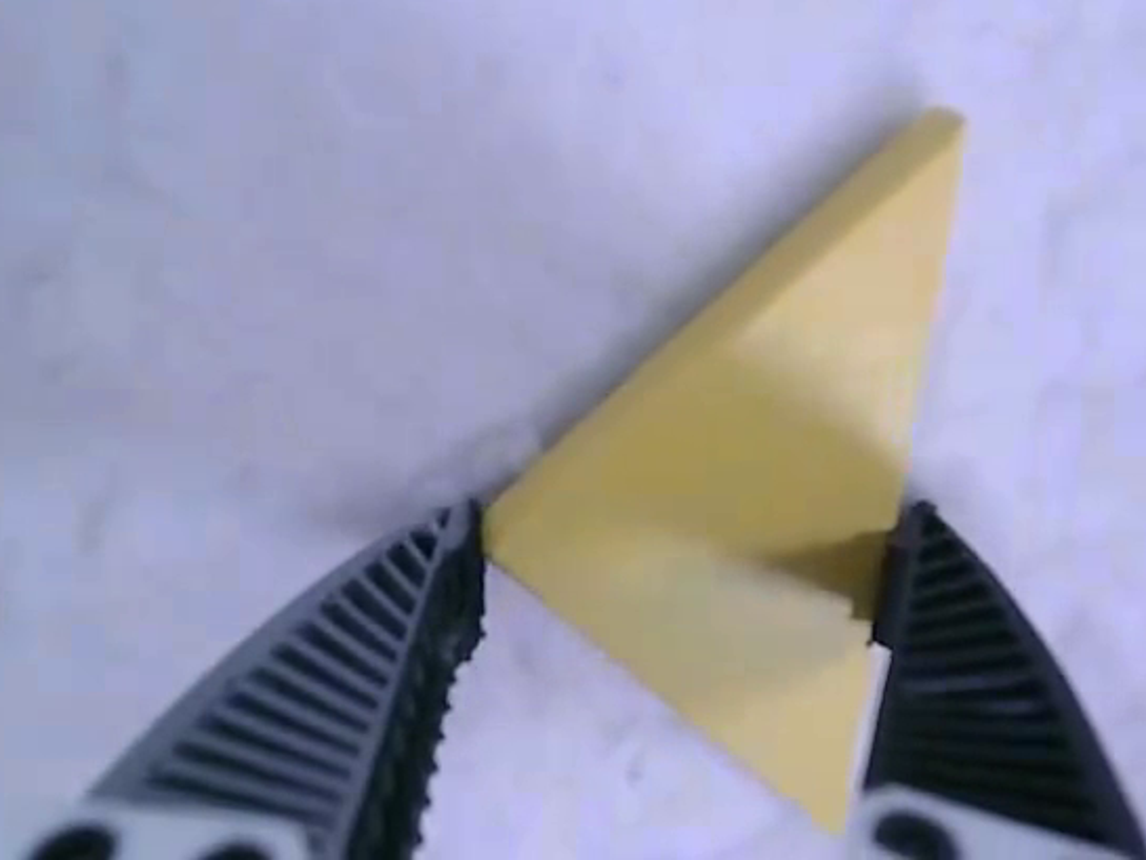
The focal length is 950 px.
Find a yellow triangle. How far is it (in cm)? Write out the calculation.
Position in the image: (703, 524)
Endpoints: (587, 416), (903, 472)
Apparent span = √((903 − 587)² + (472 − 416)²) = 321 px
Physical span ≈ 3.8 cm
Depth = focal length × physical span / apparent span = 950 × 3.8 / 321 = 11.2 cm
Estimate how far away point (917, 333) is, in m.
0.107
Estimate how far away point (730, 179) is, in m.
0.105
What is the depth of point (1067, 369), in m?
0.113
